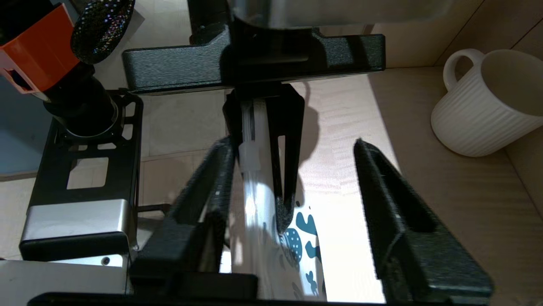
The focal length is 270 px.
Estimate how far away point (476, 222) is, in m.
0.305
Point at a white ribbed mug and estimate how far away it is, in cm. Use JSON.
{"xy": [488, 102], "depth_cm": 27.4}
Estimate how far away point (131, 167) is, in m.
0.467
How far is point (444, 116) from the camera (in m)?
0.334
